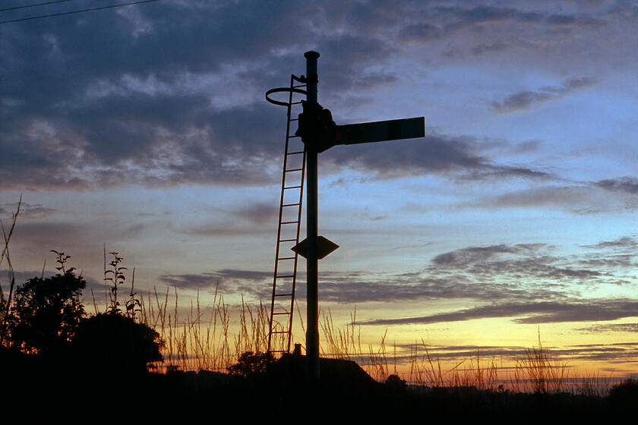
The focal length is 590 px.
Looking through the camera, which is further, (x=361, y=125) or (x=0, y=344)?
(x=361, y=125)

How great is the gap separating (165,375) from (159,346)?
0.49m

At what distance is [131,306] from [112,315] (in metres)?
0.35

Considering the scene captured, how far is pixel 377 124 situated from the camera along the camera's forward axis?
28.9 ft

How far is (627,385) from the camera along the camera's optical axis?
9.90 metres

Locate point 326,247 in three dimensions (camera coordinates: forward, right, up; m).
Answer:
(8.72, 0.12, -0.51)

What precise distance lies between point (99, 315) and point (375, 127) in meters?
4.67

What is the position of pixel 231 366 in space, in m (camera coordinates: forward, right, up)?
(8.07, -1.20, -2.11)

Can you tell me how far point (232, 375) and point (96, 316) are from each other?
1.95 metres

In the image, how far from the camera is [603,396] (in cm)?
813

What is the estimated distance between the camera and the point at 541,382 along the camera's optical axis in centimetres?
812

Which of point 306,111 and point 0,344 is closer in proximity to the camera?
point 0,344

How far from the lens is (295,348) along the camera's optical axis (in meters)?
9.18

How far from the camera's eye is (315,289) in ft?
28.7

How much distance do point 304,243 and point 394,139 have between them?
2.05 metres

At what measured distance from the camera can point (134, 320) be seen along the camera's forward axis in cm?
817

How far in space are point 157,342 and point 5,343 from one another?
2007mm

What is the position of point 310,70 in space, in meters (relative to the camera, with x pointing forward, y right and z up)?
(9.48, -0.14, 2.28)

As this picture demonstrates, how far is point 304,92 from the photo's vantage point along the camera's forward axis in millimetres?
9523

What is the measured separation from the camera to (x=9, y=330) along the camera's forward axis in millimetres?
7891
